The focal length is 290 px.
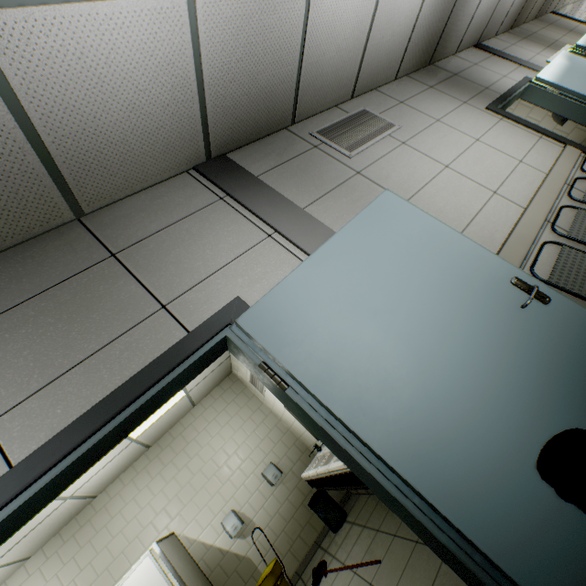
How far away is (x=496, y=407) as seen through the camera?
136 cm

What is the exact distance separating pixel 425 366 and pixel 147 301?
1.48 metres

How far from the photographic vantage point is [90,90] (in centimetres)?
147

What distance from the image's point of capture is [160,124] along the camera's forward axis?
1.85 m

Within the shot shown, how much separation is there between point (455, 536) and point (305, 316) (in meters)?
1.08

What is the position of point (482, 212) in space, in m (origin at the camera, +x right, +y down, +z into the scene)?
(1.59, -0.67, 2.45)

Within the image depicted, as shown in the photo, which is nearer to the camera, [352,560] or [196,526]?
[352,560]

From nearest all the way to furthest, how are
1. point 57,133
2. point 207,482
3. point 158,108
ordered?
point 57,133 → point 158,108 → point 207,482

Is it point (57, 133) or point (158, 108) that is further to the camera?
point (158, 108)

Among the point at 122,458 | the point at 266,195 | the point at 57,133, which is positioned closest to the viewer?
the point at 57,133

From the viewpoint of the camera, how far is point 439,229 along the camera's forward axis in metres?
1.92

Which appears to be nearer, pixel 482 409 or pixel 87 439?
pixel 87 439

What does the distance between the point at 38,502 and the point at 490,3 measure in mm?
7552

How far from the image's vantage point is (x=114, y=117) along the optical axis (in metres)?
1.63

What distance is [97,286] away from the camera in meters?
1.60

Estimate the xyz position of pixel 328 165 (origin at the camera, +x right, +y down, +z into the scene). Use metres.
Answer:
(0.31, -1.11, 2.54)

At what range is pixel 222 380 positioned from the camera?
6.21 meters

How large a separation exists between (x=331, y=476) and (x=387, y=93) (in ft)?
15.0

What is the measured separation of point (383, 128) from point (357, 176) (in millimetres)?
935

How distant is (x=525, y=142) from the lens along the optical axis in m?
3.32

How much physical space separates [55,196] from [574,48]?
952 centimetres

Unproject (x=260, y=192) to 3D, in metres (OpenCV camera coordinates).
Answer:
(-0.24, -0.74, 2.17)

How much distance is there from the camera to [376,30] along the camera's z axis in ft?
9.49
